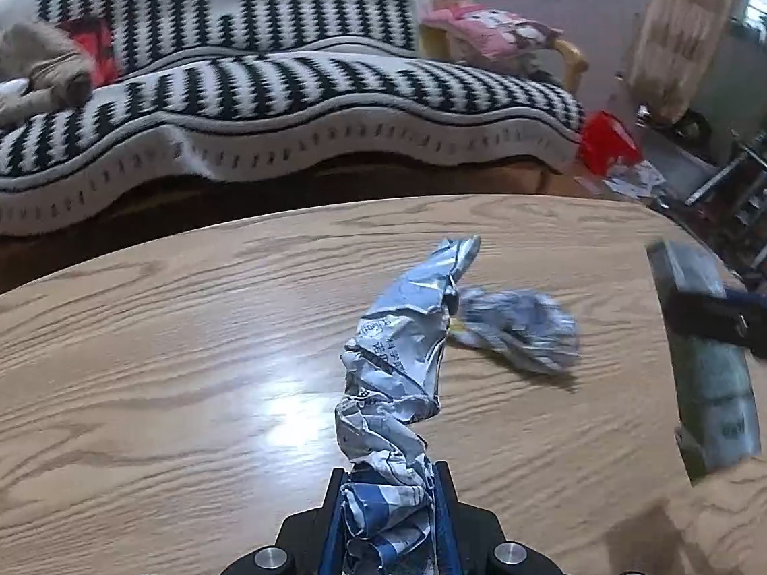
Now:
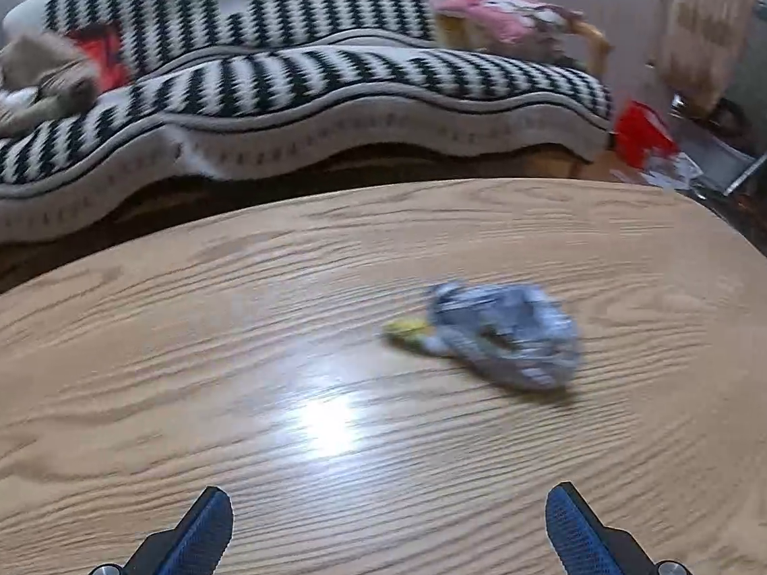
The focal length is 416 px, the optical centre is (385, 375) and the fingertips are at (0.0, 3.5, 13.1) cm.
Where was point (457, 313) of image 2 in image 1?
[484, 313]
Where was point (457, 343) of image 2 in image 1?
[486, 337]
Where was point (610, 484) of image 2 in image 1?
[610, 446]
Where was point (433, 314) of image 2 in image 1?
[464, 313]
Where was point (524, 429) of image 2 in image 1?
[541, 404]
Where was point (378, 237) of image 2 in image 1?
[402, 245]
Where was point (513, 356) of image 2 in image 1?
[529, 347]
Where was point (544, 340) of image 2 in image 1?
[553, 335]
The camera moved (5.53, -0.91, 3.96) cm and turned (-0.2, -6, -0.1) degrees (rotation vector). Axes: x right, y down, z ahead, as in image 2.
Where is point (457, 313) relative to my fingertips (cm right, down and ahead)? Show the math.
Match in image 1: (484, 313)
Lens distortion: small
With the camera's turn undone = (484, 313) rotated by (0.2, 6, 0.1) degrees = (532, 310)
Disparity in x = 532 - 457 = 75 px
Pixels from centre = 532 - 385 = 147 px
Depth = (focal length × move right - pixels from centre × move ahead) / disparity = (416 × 5.53 - 147 × 3.96) / 75 = (2300.48 - 582.12) / 75 = 1718.36 / 75 = 22.9 cm
Right of the camera ≈ 4.1 cm
Down from the camera ≈ -3.5 cm
From the fingertips = (right, down, depth) - fingertips = (4.1, -3.5, 22.9) - (0.0, 3.5, 13.1) = (4.1, -7.0, 9.8) cm
Would closing now pinch that exact spot? no
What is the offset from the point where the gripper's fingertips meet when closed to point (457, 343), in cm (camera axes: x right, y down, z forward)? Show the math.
Match in image 1: (486, 337)
Lens distortion: small
With the camera's turn undone = (486, 337) rotated by (0.2, 6, 0.1) degrees = (534, 335)
Disparity in x = 534 - 457 = 77 px
Pixels from centre = 534 - 385 = 149 px
Depth = (focal length × move right - pixels from centre × move ahead) / disparity = (416 × 5.53 - 149 × 3.96) / 77 = (2300.48 - 590.04) / 77 = 1710.44 / 77 = 22.2 cm
Right of the camera = (x - centre x) × depth / focal length = (457 - 385) × 22.2 / 416 = 3.8 cm
Down from the camera = (y - centre y) × depth / focal length = (343 - 375) × 22.2 / 416 = -1.7 cm
From the fingertips = (right, down, depth) - fingertips = (3.8, -1.7, 22.2) - (0.0, 3.5, 13.1) = (3.8, -5.2, 9.1) cm
Would closing now pinch that exact spot? no
